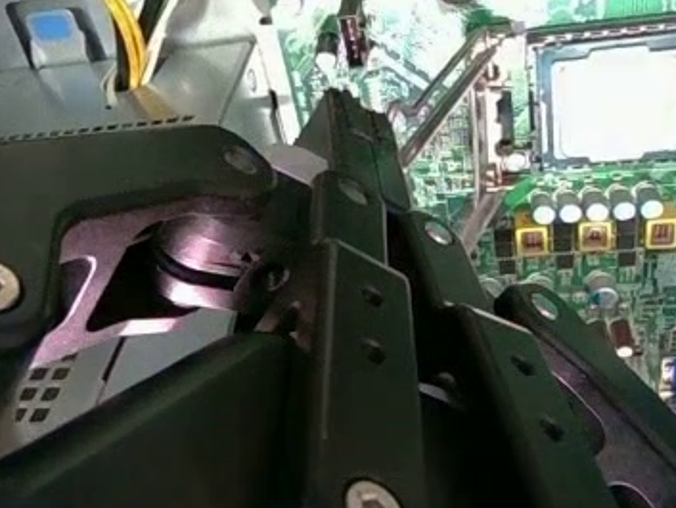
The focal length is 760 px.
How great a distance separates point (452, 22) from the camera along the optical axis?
19.6cm

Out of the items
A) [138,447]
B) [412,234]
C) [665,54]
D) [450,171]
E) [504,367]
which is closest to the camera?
[138,447]

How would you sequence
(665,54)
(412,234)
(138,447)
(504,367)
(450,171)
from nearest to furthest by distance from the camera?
1. (138,447)
2. (504,367)
3. (412,234)
4. (665,54)
5. (450,171)

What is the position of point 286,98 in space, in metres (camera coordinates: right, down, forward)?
(-0.016, -0.047, 0.228)

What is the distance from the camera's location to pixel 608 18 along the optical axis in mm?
192

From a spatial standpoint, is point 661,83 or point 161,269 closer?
point 161,269

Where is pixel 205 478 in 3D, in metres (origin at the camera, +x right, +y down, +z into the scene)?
(-0.012, 0.020, 0.069)

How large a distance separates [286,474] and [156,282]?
0.169ft

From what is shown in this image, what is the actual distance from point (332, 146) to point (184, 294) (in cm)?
4.2

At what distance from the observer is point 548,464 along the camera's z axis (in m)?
0.08

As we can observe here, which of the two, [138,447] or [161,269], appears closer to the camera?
[138,447]

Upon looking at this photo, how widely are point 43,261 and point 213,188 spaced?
32 mm

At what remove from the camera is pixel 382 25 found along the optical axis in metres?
0.20

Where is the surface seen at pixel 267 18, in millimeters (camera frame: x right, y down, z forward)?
(-20, -67, 211)

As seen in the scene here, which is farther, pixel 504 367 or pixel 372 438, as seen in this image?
pixel 504 367

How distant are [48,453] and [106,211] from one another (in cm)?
3.5

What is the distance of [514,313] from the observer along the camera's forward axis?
0.12 m

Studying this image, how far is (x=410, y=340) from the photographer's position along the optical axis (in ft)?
0.30

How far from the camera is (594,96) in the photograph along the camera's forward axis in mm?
199

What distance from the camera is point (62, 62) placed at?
227mm

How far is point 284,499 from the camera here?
6.8 centimetres

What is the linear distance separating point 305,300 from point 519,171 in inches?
5.62
